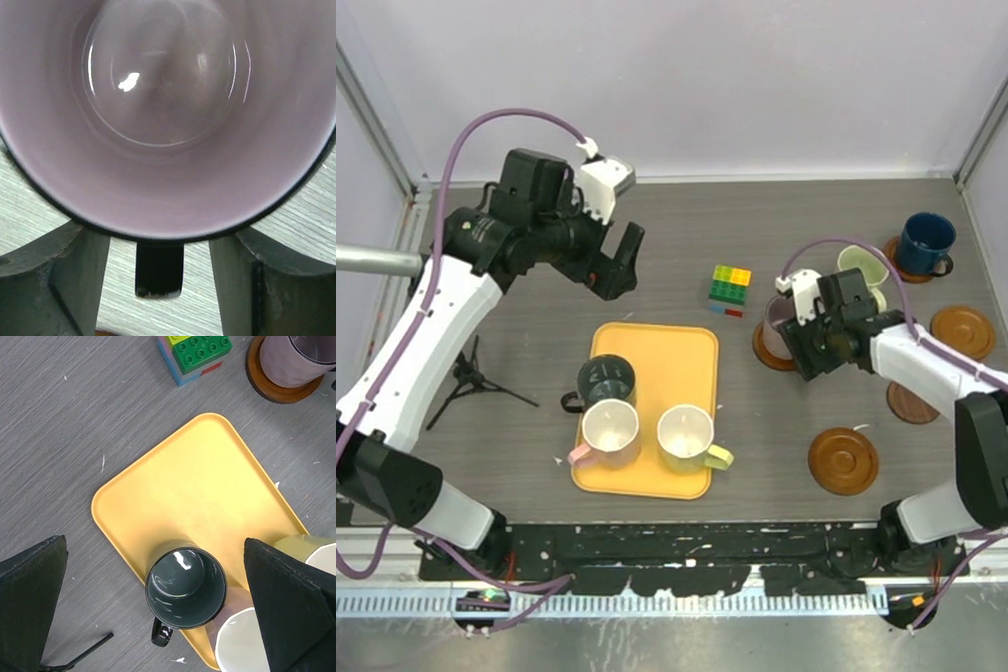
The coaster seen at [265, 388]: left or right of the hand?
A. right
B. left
A.
